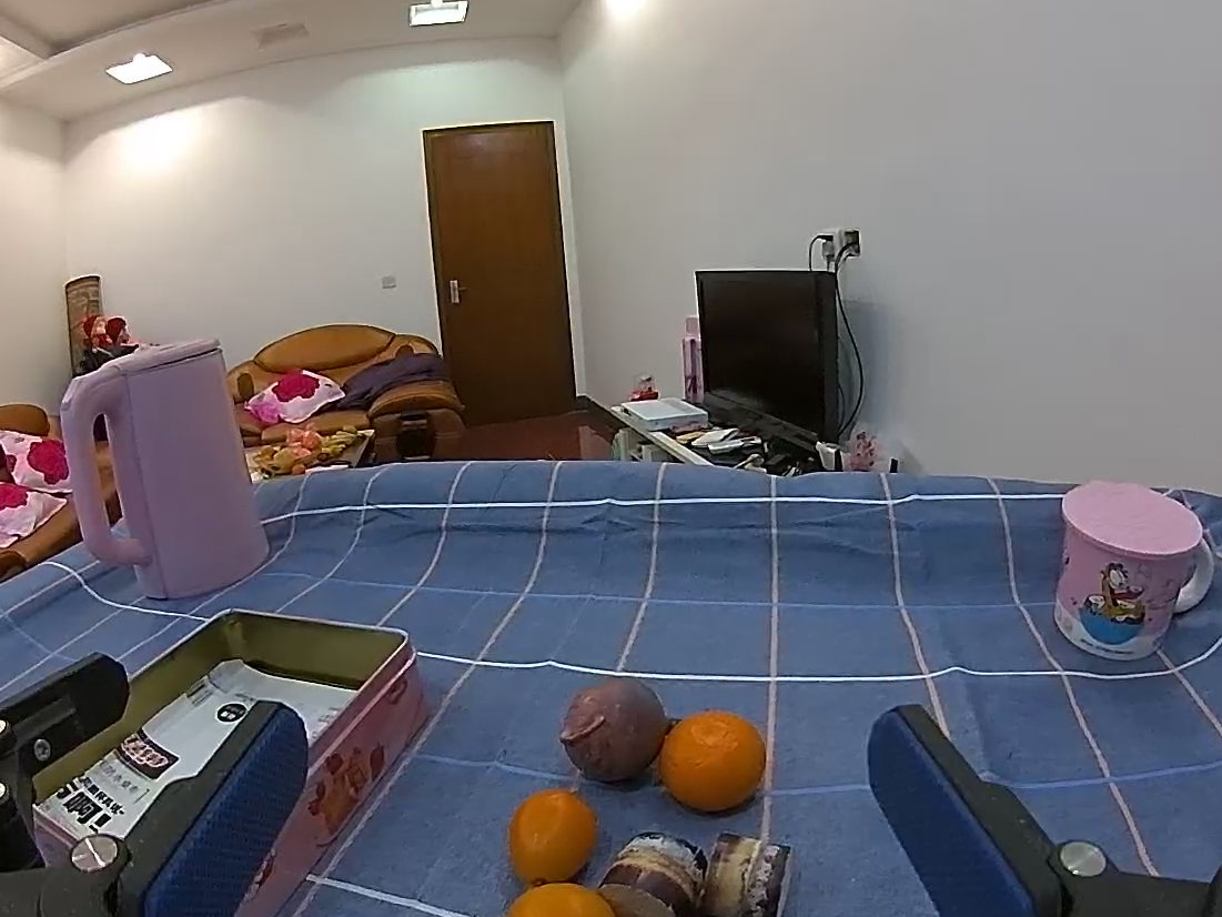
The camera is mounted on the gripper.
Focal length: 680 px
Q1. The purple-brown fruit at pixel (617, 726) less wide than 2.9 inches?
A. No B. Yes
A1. B.

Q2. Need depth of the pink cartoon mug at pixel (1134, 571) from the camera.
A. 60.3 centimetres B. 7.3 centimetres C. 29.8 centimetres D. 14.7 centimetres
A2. C.

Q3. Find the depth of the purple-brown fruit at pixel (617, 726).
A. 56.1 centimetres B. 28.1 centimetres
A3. B.

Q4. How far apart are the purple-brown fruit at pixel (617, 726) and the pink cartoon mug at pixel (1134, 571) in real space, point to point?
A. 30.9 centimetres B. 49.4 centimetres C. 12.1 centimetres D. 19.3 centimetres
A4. A.

